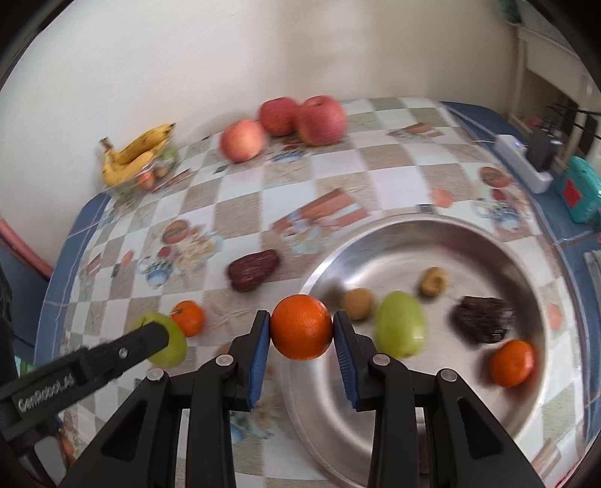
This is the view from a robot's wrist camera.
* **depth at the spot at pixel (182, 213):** 31 cm
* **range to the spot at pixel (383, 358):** 8 cm
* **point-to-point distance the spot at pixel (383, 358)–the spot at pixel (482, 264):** 17 cm
